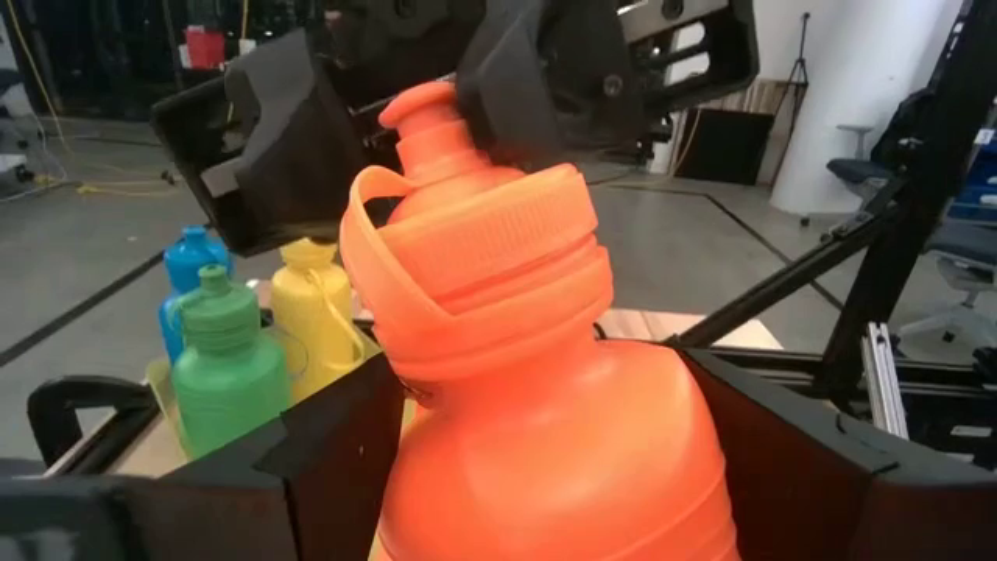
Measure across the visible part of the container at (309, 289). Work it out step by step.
Real size ≈ 6.7 cm
Opposite edges: (277, 326), (351, 308)
Size in pixels = √((351 − 277)² + (326 − 308)²) = 76 px
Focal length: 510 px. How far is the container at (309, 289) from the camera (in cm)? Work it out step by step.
Distance = focal length × real size ÷ size in pixels = 510 × 6.7 ÷ 76 = 45.0 cm
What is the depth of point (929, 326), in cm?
247.3
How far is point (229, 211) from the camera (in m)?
0.17
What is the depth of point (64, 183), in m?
3.49
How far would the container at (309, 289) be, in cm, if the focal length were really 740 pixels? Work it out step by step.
Distance = focal length × real size ÷ size in pixels = 740 × 6.7 ÷ 76 = 65.2 cm
